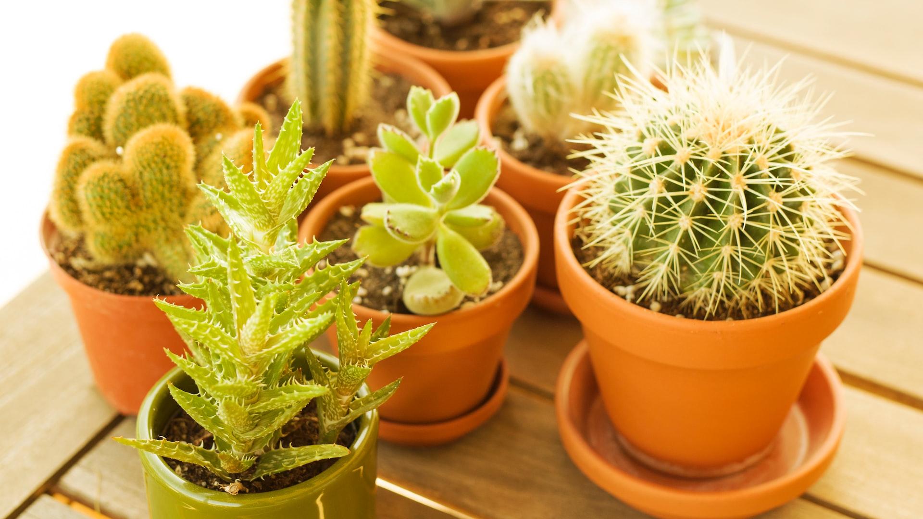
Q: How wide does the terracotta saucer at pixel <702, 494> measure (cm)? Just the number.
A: 9.1
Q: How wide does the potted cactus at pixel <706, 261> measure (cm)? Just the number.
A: 9.6
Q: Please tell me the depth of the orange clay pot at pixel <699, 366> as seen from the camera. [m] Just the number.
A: 0.439
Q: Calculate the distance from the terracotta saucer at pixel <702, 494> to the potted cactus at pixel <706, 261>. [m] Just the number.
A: 0.077
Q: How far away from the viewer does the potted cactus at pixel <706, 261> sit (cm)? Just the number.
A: 43.8
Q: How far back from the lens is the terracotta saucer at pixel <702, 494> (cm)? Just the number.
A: 45.6
